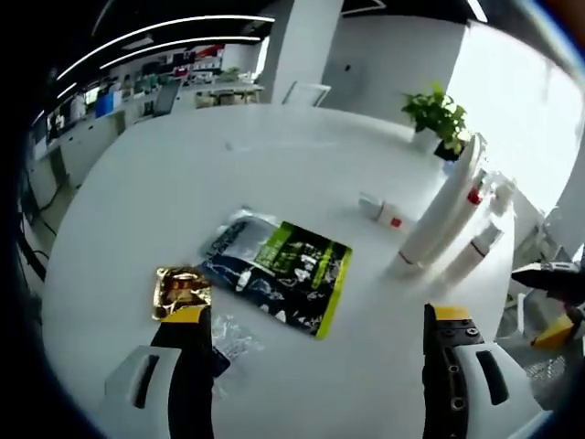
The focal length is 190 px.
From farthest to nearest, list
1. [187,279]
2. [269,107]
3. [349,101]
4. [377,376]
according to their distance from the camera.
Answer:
[349,101] > [269,107] > [187,279] > [377,376]

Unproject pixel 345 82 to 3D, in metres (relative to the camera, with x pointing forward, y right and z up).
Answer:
(2.347, 0.514, 2.173)

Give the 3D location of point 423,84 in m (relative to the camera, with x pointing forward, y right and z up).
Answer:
(1.587, 1.364, 1.704)

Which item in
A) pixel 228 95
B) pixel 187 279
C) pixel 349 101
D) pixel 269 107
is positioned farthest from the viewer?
pixel 228 95

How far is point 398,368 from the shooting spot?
0.14 meters

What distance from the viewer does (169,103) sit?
109.8 cm

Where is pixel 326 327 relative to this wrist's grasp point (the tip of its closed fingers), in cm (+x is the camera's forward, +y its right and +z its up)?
(3.7, 1.7, -4.5)

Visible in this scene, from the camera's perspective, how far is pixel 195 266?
17.4cm

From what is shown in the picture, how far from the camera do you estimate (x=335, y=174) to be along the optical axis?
14.92 inches

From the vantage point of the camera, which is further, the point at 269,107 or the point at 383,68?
the point at 383,68

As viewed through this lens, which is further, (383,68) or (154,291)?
(383,68)

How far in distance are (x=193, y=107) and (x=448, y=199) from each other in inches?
94.58

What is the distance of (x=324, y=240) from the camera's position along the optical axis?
23.9cm

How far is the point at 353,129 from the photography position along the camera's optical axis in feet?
2.38

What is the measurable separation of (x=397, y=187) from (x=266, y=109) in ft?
2.26

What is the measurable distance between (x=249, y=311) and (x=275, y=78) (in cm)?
265.8

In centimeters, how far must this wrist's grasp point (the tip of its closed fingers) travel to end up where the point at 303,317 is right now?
5.3

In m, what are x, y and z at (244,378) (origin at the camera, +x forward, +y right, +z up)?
(0.112, -0.054, -0.123)

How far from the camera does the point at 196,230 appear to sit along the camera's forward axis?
20.9cm

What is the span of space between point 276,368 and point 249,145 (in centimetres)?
42.8

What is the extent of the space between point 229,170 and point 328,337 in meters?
0.30

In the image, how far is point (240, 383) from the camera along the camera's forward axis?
10.8 cm

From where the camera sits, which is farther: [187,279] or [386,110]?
[386,110]

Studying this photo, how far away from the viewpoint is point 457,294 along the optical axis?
0.691ft

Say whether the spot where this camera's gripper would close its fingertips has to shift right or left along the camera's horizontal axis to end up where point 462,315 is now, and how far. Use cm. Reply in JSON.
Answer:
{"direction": "right", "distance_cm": 7.9}

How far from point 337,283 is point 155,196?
0.985 ft

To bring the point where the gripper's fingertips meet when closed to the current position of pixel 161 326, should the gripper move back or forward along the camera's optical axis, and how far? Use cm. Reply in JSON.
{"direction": "back", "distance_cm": 5.9}
